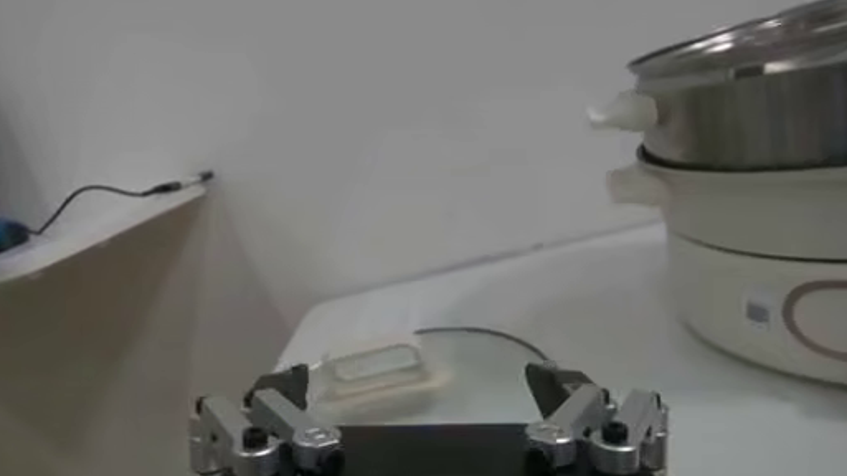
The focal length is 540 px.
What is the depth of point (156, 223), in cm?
78.3
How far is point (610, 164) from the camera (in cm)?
68.5
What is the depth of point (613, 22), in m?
0.633
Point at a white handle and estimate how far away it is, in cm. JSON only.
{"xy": [628, 113], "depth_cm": 38.9}
